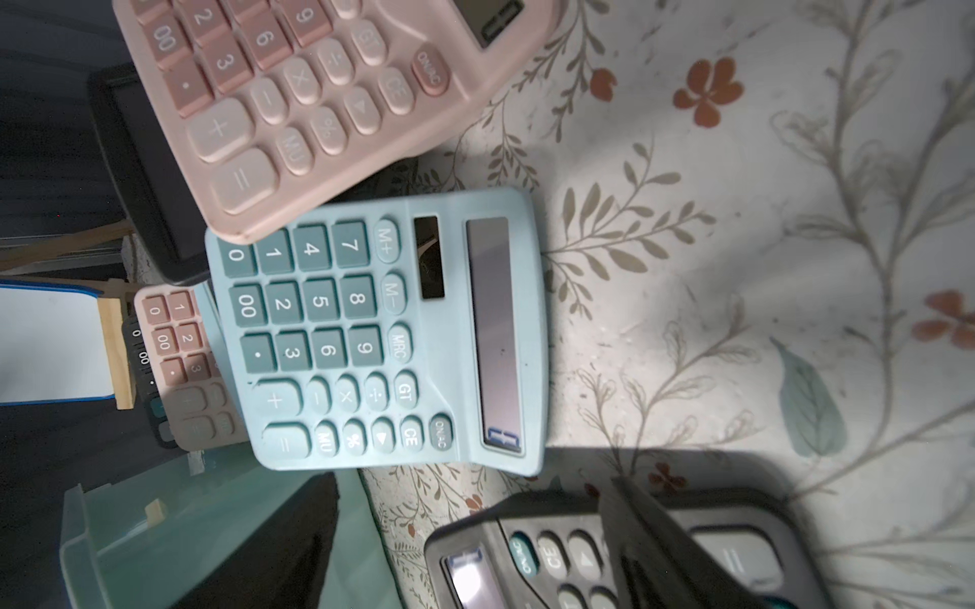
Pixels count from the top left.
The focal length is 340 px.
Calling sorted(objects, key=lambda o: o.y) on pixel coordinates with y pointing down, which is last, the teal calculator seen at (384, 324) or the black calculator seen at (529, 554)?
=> the black calculator
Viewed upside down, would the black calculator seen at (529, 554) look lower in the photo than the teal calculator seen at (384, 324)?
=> no
